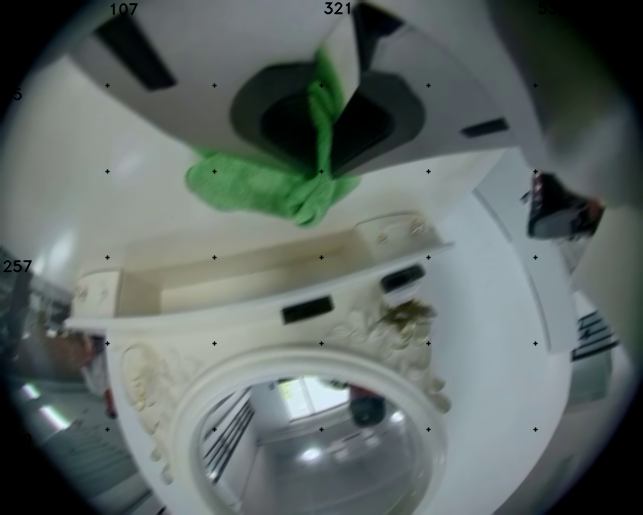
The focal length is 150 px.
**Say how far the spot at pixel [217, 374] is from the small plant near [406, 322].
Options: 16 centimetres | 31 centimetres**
31 centimetres

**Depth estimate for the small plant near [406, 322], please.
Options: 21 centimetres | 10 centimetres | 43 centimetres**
21 centimetres

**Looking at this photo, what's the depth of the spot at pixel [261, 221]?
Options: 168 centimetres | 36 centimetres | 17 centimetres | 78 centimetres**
17 centimetres

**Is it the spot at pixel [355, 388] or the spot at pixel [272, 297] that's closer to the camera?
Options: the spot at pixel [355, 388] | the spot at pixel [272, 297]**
the spot at pixel [272, 297]

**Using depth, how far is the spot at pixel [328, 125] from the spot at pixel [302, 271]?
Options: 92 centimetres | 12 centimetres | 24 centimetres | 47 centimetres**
24 centimetres

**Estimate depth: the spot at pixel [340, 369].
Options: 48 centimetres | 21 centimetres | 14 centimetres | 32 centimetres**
21 centimetres

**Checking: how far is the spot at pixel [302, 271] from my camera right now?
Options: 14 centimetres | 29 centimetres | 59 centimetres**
29 centimetres

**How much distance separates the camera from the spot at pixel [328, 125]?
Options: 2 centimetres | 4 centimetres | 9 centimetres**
9 centimetres

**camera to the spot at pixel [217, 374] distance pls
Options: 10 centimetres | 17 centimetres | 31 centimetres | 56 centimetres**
17 centimetres

